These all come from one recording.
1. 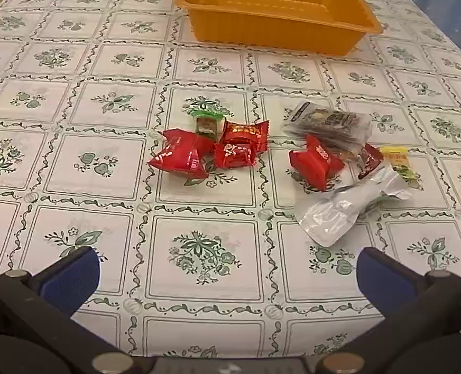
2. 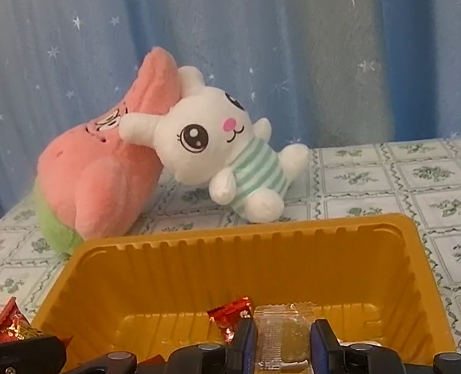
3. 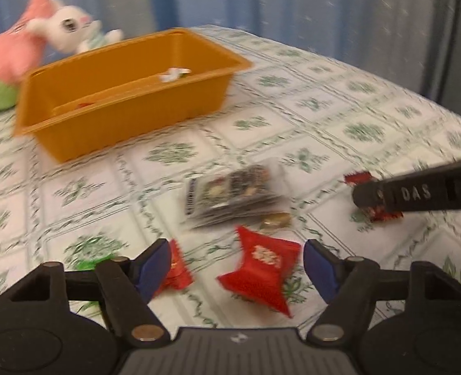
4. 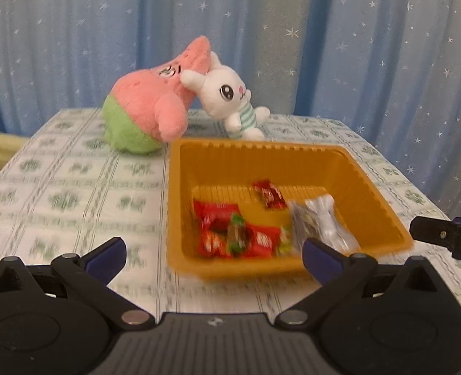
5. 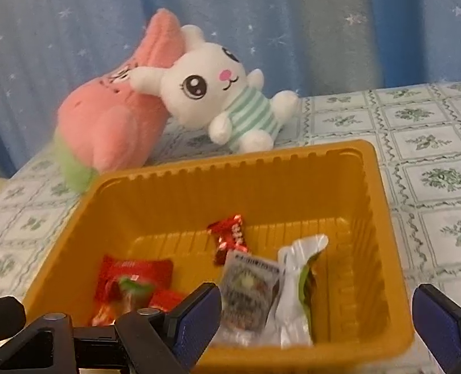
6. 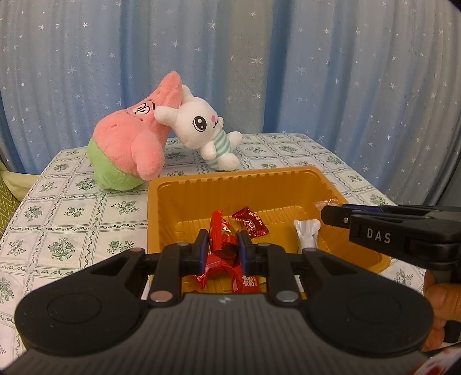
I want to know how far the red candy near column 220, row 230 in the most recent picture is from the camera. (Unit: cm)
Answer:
Approximately 13.9 cm.
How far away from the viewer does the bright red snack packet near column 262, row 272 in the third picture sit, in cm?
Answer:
It's 17.0 cm away.
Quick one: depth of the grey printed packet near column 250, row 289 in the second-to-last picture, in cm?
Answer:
That's 30.2 cm.
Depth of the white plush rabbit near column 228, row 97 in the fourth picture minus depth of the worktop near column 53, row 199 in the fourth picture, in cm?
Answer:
Roughly 12.5 cm.
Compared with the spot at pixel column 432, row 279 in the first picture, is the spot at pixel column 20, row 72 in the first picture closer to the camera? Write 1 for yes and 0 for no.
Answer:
0
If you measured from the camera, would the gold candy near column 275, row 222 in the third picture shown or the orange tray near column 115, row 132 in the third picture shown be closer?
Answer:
It's the gold candy.
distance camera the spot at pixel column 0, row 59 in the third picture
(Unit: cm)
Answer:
It's 37.6 cm away.
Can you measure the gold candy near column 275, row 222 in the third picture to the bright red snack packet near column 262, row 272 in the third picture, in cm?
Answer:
Roughly 6.3 cm in a straight line.
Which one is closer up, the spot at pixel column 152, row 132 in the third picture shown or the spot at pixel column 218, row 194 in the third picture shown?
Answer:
The spot at pixel column 218, row 194 in the third picture shown is nearer the lens.
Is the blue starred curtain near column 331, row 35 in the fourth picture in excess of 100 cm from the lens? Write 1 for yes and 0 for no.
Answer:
0
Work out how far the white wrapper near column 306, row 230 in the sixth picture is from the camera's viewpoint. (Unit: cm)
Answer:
About 28.5 cm.
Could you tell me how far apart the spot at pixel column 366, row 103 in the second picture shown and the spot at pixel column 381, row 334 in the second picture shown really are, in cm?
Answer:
Close to 38.5 cm.
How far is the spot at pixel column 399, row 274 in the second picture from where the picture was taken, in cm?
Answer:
Maybe 25.1 cm.
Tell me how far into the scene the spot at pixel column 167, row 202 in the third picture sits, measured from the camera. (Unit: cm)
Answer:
About 25.8 cm.
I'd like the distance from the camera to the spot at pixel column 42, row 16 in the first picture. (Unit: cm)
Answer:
That's 50.8 cm.
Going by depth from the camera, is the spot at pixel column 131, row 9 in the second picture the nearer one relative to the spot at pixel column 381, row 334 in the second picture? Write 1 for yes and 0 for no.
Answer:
0
